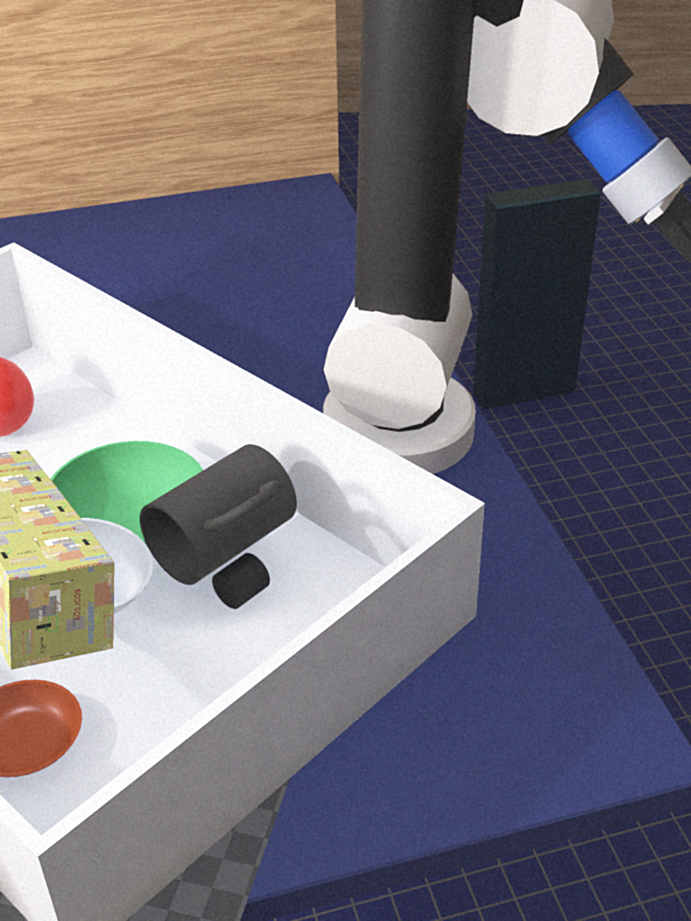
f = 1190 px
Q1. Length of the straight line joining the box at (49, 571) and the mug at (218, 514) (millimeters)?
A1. Approximately 197 mm

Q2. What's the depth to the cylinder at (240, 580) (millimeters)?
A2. Approximately 948 mm

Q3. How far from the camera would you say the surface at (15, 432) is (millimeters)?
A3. Approximately 1153 mm

